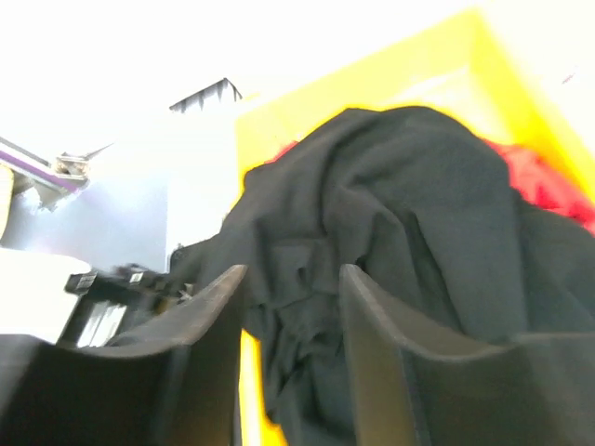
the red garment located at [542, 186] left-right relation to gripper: Right.
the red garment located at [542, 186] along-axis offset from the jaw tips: 0.08 m.
